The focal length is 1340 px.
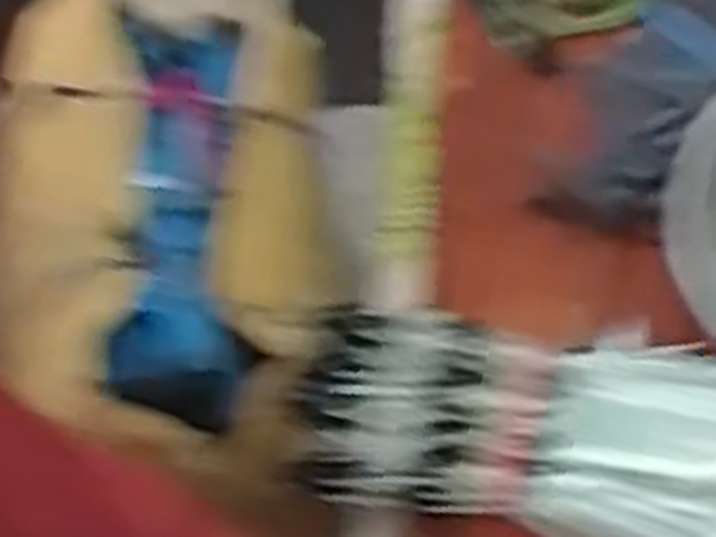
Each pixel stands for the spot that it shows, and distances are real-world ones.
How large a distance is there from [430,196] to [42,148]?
313 mm

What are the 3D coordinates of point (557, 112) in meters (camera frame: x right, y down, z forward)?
(0.154, -0.120, 1.035)

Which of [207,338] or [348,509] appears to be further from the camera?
[207,338]

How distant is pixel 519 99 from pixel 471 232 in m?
0.127

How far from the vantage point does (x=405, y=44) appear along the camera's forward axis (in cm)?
115.5

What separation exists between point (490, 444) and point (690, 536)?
0.125 m

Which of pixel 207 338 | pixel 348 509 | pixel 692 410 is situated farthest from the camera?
pixel 207 338

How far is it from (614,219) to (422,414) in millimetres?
276

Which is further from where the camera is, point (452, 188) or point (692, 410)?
point (452, 188)

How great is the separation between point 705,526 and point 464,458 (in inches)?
5.62

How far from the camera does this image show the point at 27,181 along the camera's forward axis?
109.0 centimetres

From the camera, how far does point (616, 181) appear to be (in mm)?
970

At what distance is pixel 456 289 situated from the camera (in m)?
0.978

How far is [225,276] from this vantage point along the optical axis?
3.625ft

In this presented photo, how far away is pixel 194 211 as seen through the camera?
1.058 metres

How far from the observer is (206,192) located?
107.2cm

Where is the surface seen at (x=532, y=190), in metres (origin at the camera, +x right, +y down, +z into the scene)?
(0.131, -0.058, 0.999)

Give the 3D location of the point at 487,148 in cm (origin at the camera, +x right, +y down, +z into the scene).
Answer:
(10.1, -9.2, 104.3)

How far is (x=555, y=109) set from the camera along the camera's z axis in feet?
3.414

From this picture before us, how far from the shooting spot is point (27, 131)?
1.116 meters

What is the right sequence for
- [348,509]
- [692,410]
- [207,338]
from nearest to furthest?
[692,410] → [348,509] → [207,338]

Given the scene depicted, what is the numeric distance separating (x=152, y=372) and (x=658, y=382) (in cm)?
37.8
